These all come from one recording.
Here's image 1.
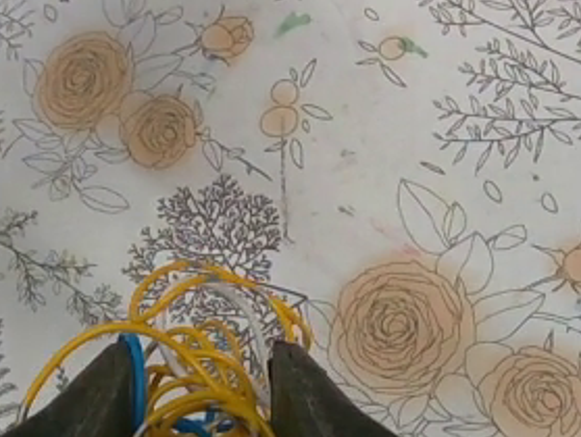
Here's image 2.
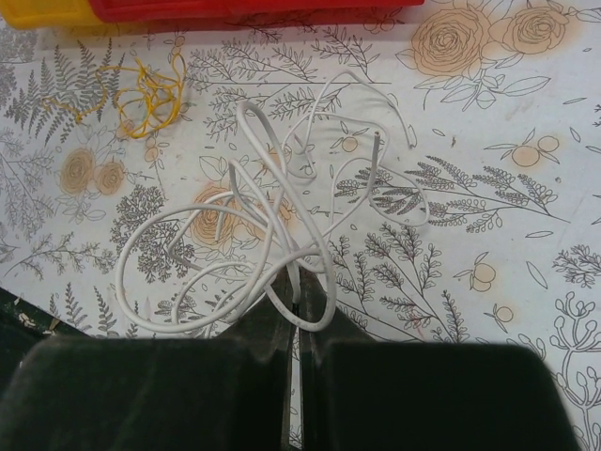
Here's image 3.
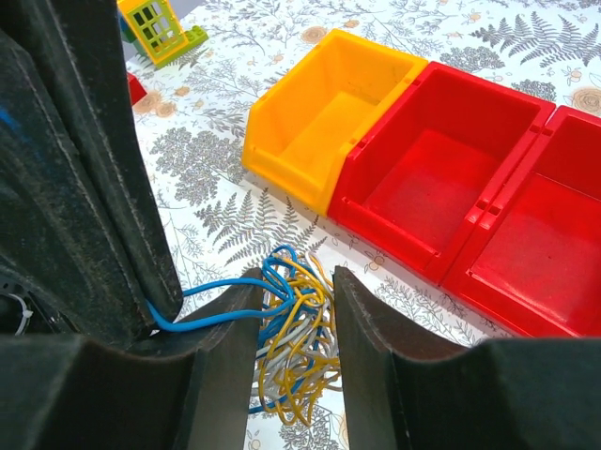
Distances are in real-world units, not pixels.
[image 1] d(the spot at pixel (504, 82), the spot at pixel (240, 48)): 8.7 cm
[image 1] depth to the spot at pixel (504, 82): 25.0 cm
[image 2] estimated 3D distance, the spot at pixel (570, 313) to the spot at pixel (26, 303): 39.5 cm
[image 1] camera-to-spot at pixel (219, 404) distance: 13.6 cm
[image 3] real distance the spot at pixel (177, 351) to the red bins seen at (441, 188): 36.0 cm
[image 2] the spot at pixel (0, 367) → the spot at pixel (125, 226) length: 17.0 cm
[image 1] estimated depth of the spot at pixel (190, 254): 26.3 cm
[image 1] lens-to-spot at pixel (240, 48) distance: 28.1 cm
